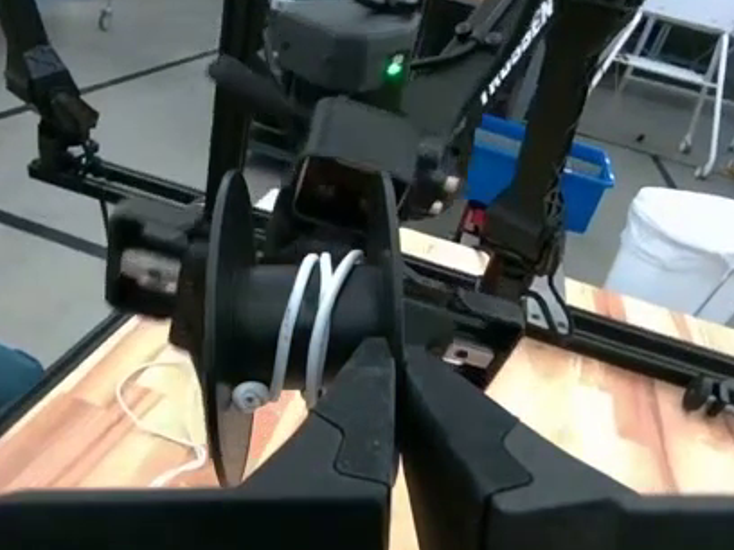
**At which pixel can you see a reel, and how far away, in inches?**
(245,326), 5 in

